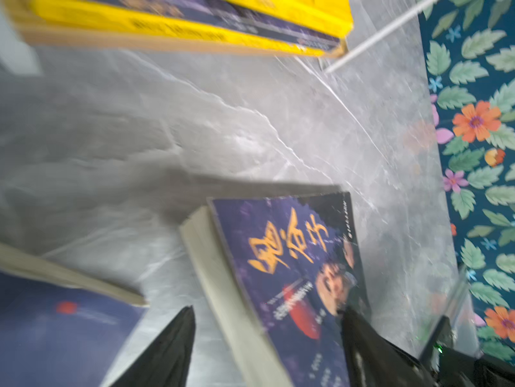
Input: Once the photo is flipped left to right, which side of the frame holds the yellow book at (93, 15), left or right?
Output: Right
Input: From the wrist camera's view, if the gripper slides right, is it moving away from or toward the yellow book at (93, 15)?
Output: Away from
